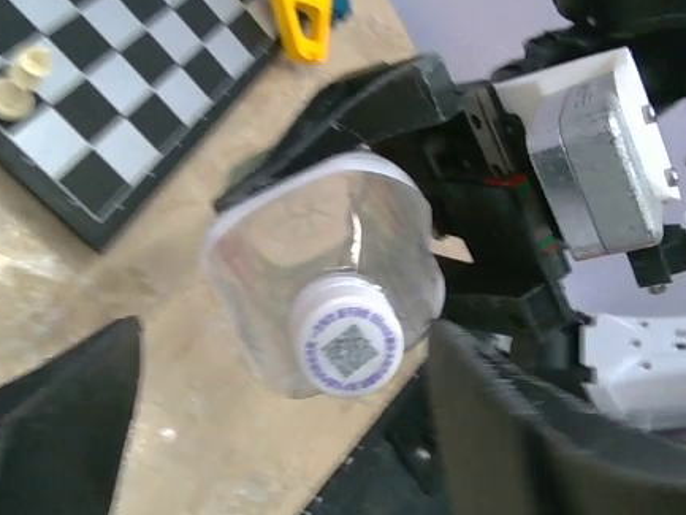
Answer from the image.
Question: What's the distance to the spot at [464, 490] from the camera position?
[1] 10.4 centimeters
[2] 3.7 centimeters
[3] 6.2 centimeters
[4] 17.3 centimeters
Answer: 1

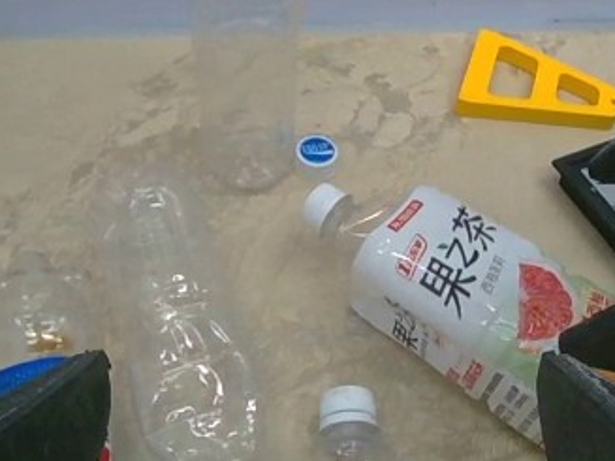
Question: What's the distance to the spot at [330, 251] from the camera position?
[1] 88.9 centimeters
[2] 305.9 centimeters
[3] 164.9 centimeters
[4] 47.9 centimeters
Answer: 4

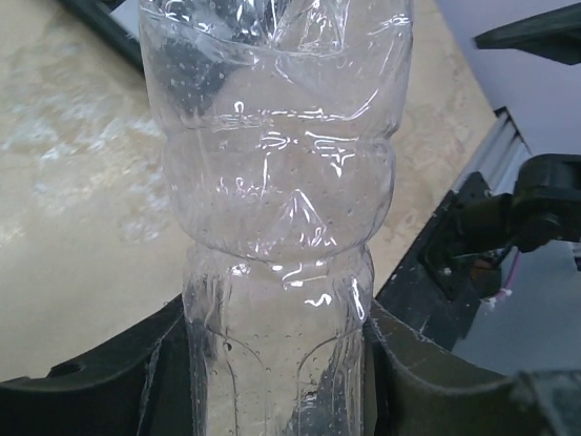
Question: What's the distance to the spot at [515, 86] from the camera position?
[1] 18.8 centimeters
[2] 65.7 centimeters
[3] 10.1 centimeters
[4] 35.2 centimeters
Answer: 2

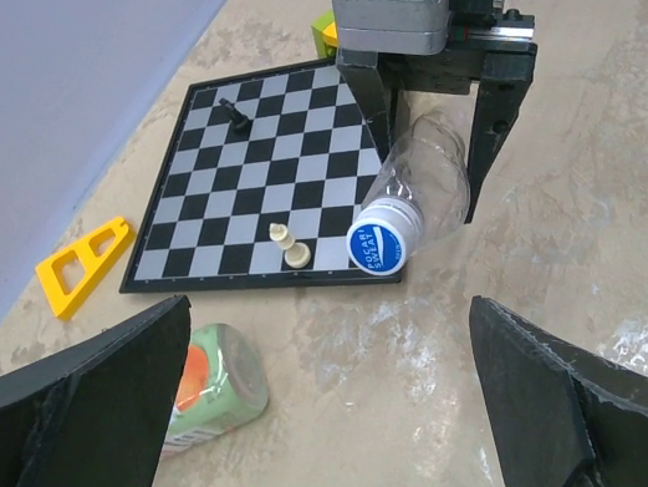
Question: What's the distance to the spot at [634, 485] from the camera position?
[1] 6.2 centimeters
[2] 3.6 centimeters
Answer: 1

